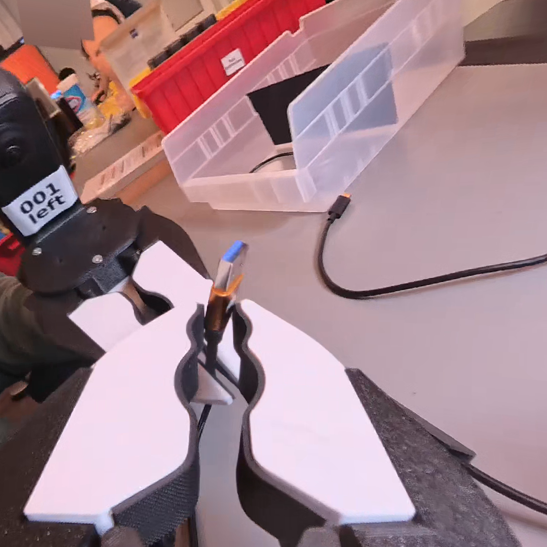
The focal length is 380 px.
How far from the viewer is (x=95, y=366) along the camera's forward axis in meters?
0.088

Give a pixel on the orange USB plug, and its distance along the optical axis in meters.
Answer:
(227, 280), 0.122 meters

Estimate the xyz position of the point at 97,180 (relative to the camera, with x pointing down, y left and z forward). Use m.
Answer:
(-0.218, 0.429, 0.910)

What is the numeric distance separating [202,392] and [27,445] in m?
0.096

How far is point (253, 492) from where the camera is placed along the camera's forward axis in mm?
67

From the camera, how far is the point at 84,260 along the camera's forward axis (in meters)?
0.199

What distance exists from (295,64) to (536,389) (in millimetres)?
525

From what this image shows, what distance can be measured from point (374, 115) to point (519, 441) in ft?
1.039

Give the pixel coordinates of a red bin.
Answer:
[223, 70]

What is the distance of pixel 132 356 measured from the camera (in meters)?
0.093

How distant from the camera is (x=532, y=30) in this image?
1.541 feet

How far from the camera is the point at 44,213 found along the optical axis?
0.206m

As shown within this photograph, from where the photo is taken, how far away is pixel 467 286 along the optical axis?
247 millimetres

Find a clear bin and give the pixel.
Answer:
(332, 120)

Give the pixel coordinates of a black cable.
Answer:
(457, 275)

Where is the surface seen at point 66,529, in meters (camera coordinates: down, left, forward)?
(0.041, 0.033, 0.052)

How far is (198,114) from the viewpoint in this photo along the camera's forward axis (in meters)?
0.493
